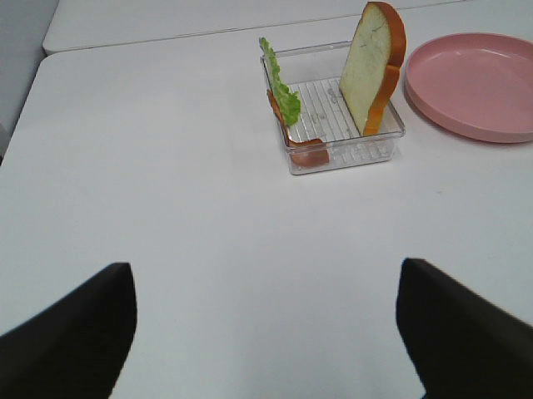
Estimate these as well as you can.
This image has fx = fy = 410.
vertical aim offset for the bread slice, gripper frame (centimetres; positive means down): -2.2
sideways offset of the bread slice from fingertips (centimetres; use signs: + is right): 12.6
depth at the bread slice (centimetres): 47.0
